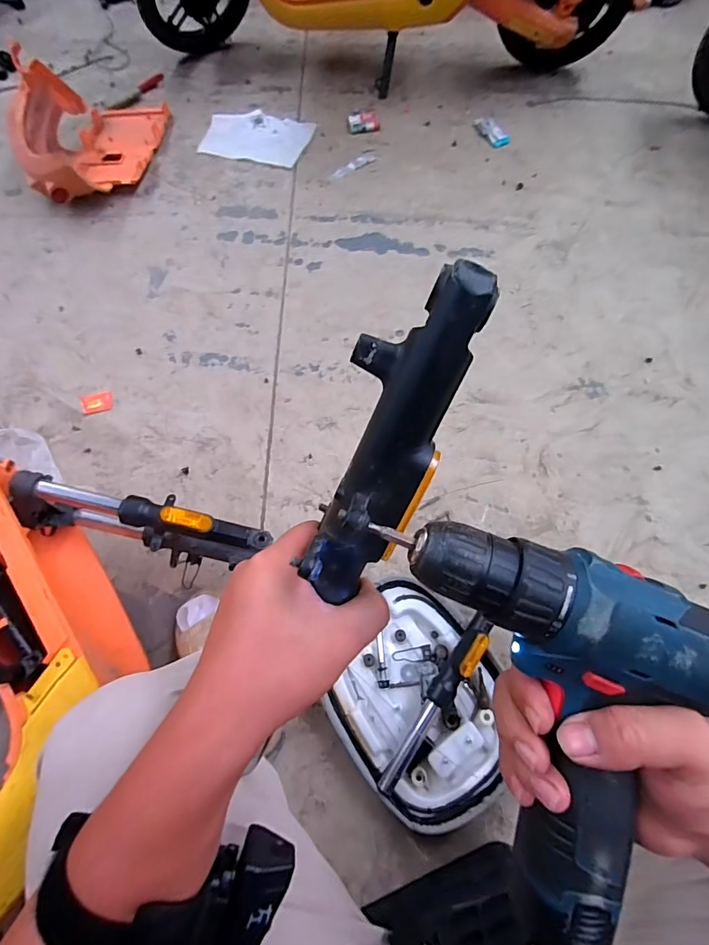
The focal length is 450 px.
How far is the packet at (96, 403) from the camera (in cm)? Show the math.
Edges: (81, 407), (113, 398)
Actual span ≈ 7.5 cm
Span in pixels = √((113 - 81)² + (407 - 398)²) = 33 px
Depth = focal length · actual span / span in pixels = 450 · 7.5 / 33 = 102.3 cm
